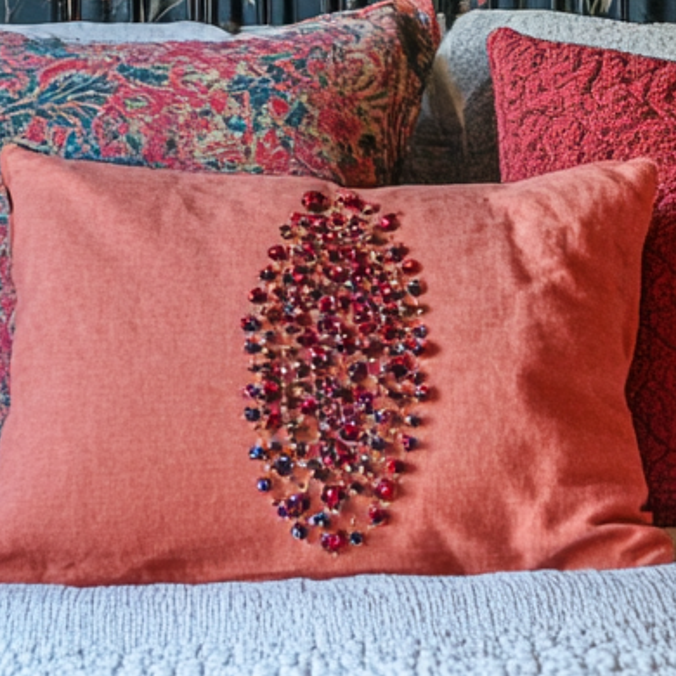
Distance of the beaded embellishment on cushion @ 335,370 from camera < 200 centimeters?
yes
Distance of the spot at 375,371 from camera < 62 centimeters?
no
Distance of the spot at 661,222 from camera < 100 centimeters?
no
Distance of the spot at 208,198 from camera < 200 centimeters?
yes
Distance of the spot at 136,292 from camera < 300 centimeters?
yes
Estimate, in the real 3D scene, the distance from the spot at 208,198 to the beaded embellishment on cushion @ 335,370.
150 millimeters
